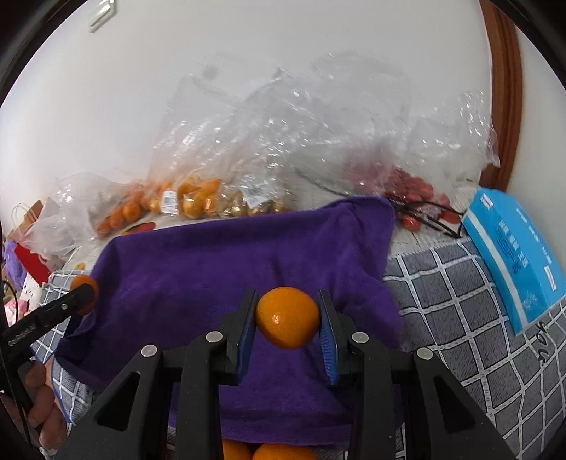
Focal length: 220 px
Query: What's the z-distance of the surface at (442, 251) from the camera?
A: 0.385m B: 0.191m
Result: B
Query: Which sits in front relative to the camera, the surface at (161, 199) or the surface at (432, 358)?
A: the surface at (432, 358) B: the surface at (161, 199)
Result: A
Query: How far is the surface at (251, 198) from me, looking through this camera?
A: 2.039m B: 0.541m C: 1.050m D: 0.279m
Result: D
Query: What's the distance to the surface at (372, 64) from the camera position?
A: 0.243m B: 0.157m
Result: A
